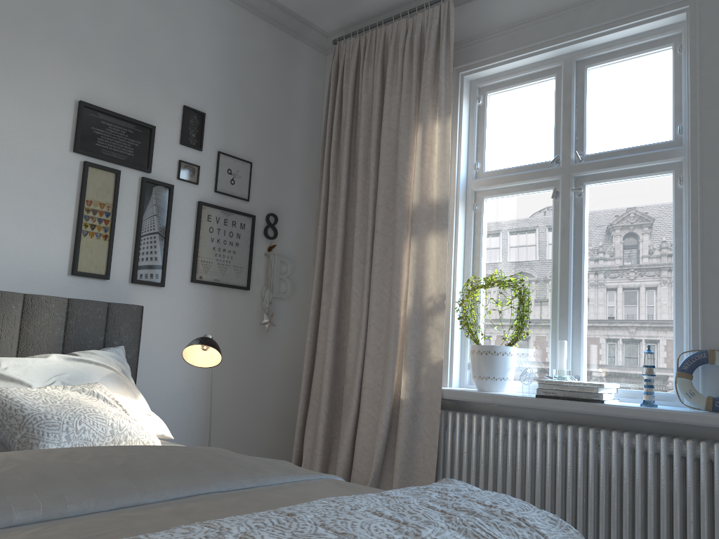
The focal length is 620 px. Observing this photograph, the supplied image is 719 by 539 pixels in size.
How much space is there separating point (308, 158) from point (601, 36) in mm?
1749

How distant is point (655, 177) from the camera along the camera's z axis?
265 cm

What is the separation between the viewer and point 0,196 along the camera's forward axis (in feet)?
8.09

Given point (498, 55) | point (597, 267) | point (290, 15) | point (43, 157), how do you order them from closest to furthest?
1. point (43, 157)
2. point (597, 267)
3. point (498, 55)
4. point (290, 15)

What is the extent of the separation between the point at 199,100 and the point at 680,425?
2.64 meters

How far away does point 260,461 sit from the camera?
173 cm

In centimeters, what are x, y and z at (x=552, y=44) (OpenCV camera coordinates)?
(90, -110, 289)

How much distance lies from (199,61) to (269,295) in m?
1.28

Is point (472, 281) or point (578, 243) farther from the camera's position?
point (472, 281)

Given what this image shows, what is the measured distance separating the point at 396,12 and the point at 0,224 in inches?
90.4

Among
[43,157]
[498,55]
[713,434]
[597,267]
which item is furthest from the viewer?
[498,55]

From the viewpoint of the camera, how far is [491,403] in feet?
9.34

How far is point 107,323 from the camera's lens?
2.61 metres

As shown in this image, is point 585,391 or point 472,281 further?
point 472,281

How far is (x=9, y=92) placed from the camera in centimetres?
251

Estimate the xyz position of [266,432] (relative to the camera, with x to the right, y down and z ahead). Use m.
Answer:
(-0.52, 0.84, 3.45)

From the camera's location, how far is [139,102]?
2939mm

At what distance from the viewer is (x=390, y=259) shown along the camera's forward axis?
10.1 ft

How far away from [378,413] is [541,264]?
3.43 feet

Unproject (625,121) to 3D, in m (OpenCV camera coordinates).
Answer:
(1.18, -0.71, 2.76)

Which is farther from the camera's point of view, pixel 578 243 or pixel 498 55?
pixel 498 55

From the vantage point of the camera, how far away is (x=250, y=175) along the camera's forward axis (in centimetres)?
342

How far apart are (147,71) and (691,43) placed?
2393mm
